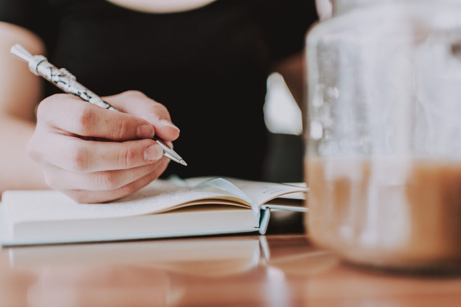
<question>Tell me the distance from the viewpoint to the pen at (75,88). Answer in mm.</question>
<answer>Approximately 380 millimeters</answer>
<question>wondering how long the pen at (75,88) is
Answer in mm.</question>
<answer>Approximately 128 millimeters</answer>
